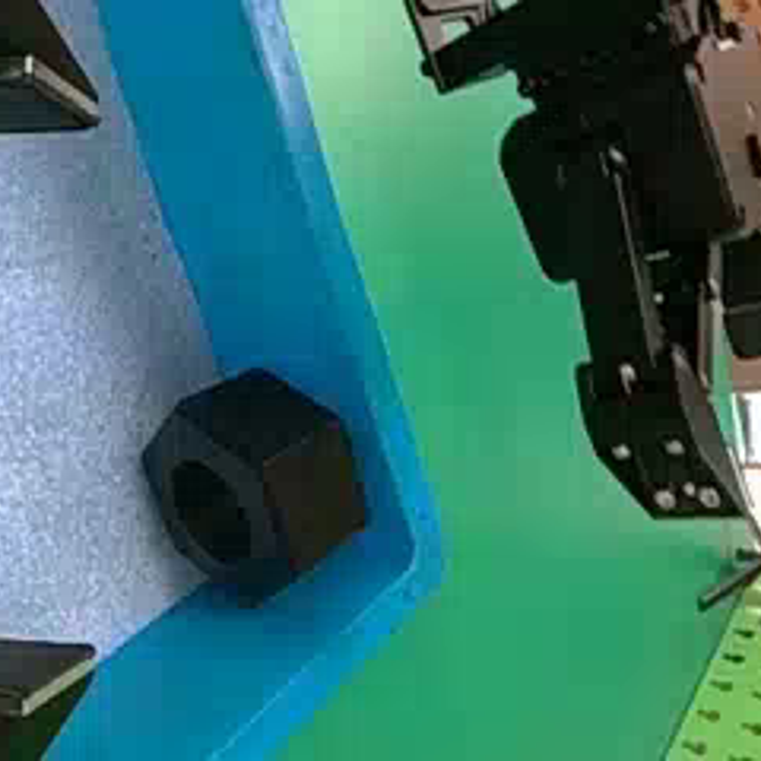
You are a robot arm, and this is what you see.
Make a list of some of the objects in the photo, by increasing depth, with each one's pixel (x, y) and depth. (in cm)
black hexagonal nut: [255, 480], 26.3 cm
blue tray: [223, 118], 28.3 cm

